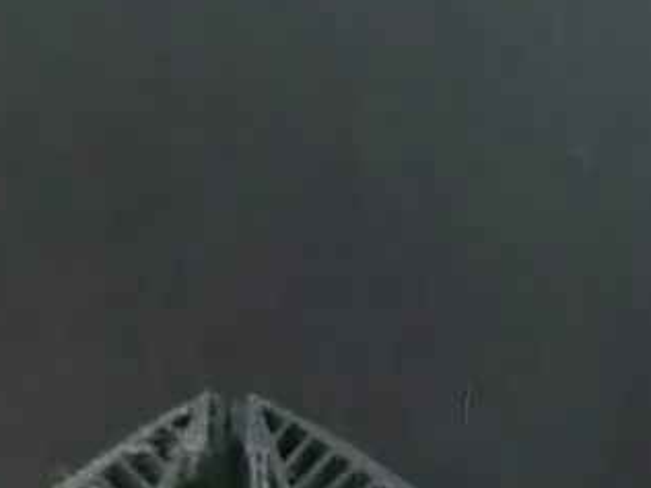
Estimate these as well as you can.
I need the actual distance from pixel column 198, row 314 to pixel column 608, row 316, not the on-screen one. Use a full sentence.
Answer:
The vector from pixel column 198, row 314 to pixel column 608, row 316 has a length of 10.4 centimetres.
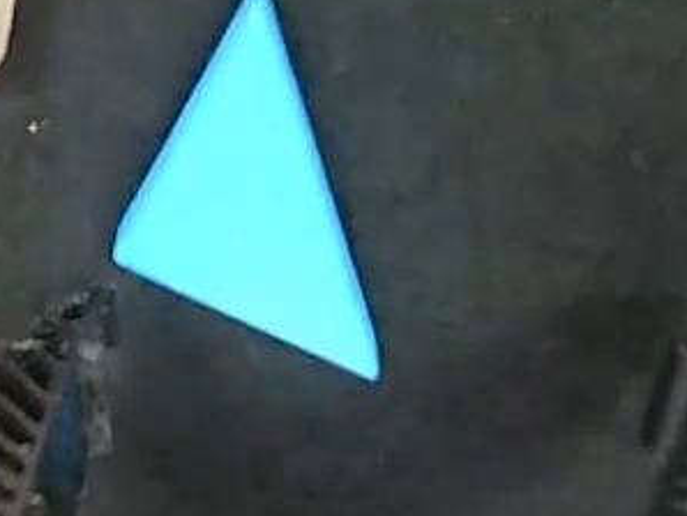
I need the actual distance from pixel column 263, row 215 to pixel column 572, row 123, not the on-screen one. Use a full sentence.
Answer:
The vector from pixel column 263, row 215 to pixel column 572, row 123 has a length of 3.7 centimetres.
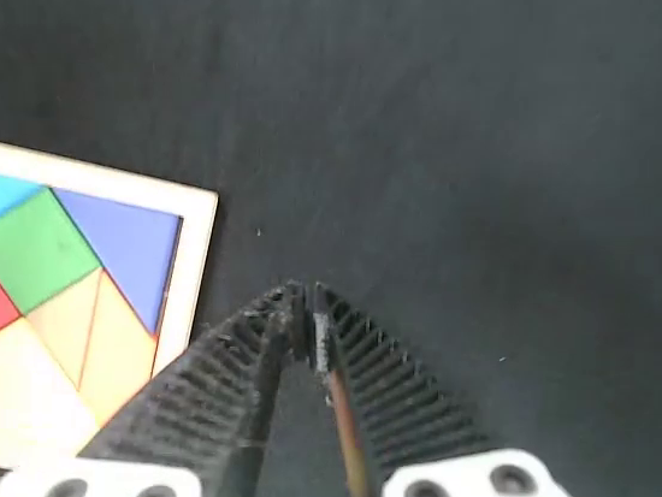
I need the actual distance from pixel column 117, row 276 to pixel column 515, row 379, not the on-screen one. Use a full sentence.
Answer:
The vector from pixel column 117, row 276 to pixel column 515, row 379 has a length of 17.0 centimetres.
